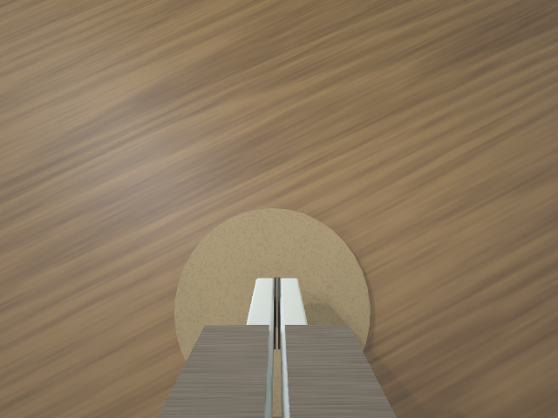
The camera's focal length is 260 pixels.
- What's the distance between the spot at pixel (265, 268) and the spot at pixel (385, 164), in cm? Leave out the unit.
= 9
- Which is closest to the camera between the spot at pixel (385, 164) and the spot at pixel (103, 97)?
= spot at pixel (385, 164)
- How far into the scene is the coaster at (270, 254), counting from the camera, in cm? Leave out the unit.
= 14
